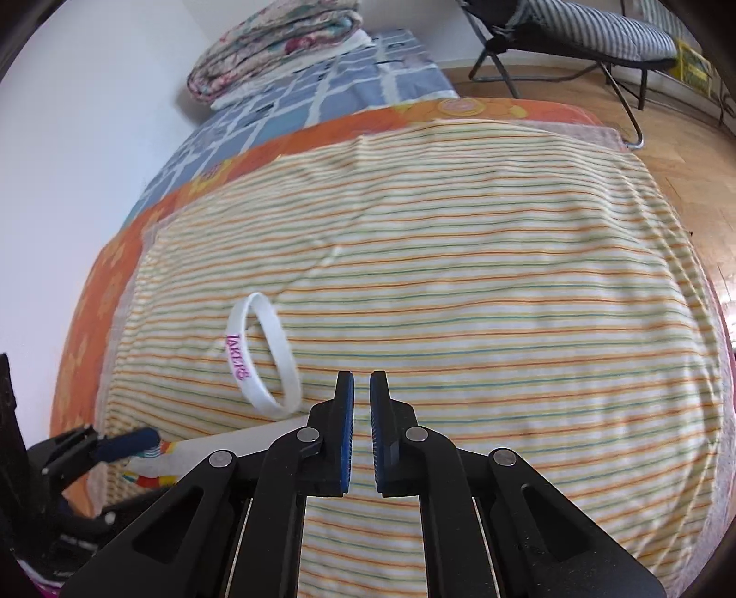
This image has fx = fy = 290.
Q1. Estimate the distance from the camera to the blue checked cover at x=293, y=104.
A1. Maybe 516 mm.

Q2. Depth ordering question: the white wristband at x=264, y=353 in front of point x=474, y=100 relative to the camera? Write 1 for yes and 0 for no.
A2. 1

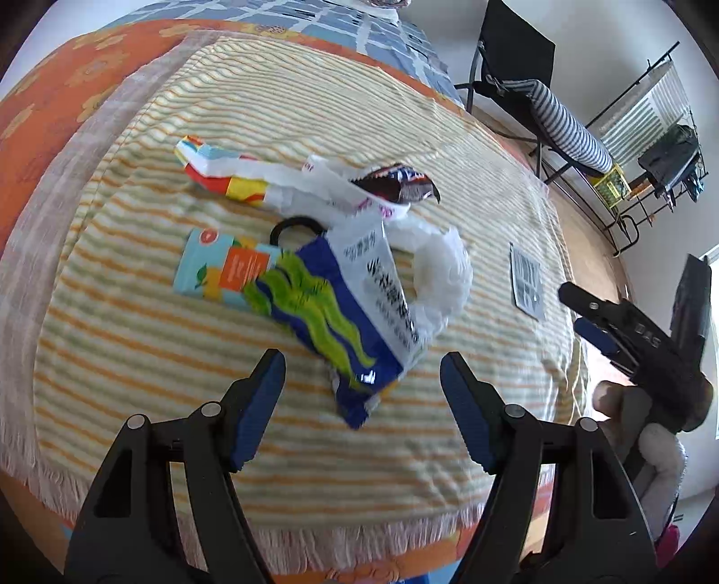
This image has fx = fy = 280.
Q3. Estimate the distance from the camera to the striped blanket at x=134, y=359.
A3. Maybe 96 mm.

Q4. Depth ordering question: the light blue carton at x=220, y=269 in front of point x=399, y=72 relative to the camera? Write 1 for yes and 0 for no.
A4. 1

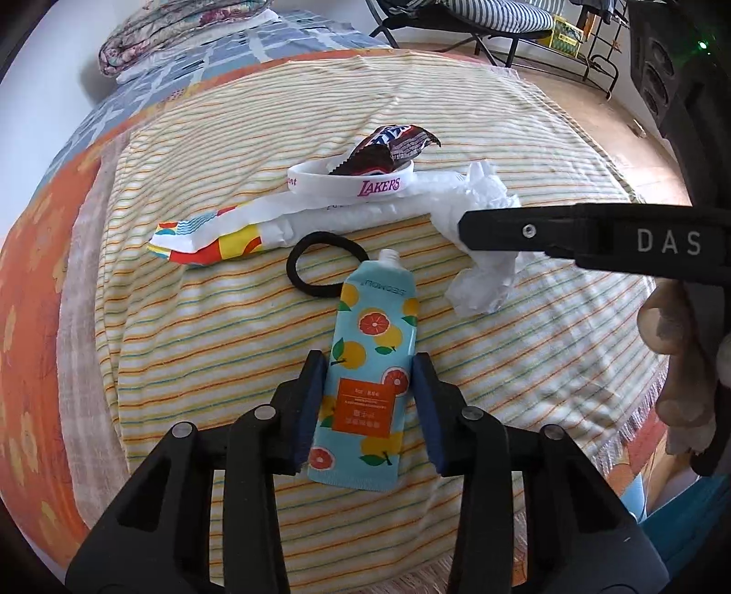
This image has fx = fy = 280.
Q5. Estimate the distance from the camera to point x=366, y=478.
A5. Maybe 96 mm.

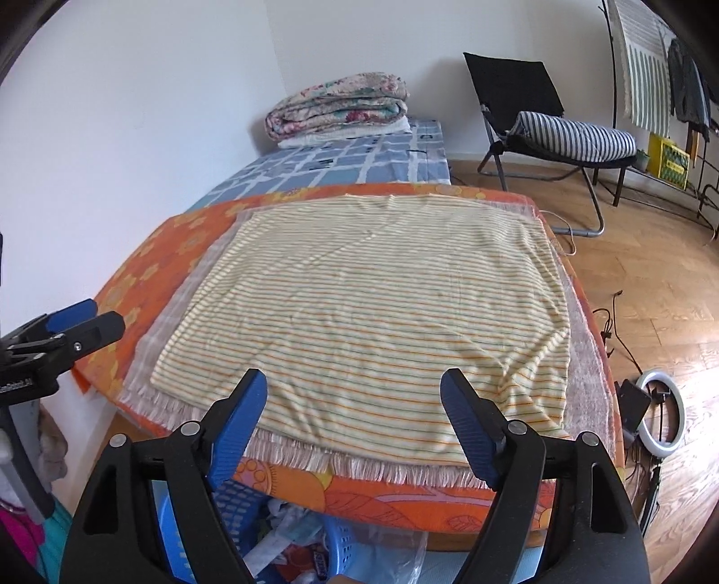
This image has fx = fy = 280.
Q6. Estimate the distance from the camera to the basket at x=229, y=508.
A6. Maybe 324 mm.

